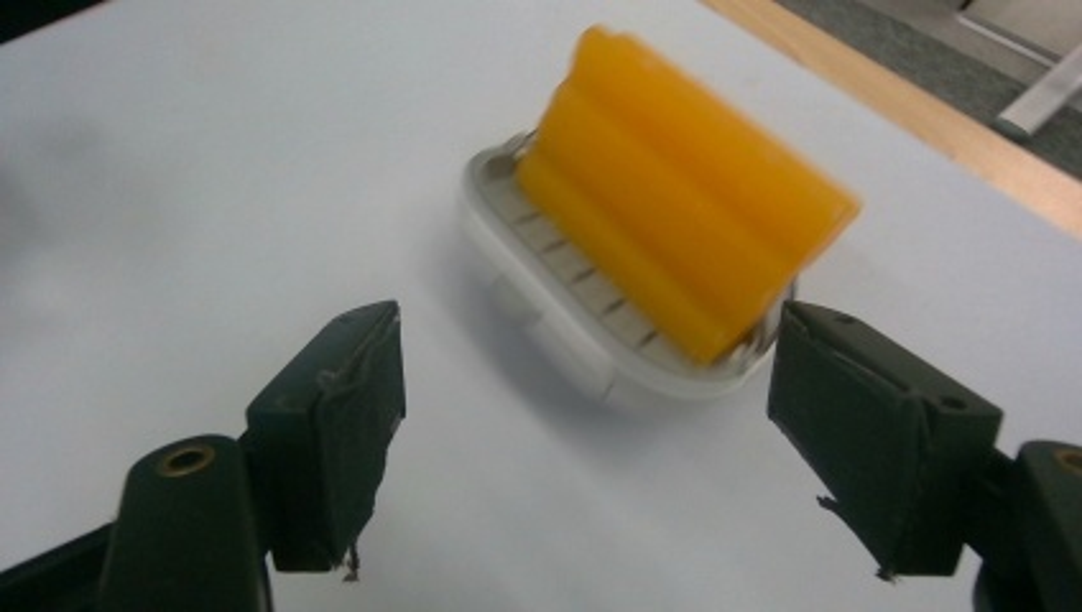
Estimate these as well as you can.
grip width for the orange soap bar: 2.7 inches
lens-to-orange soap bar distance: 7.2 inches
the orange soap bar overall length: 4.2 inches
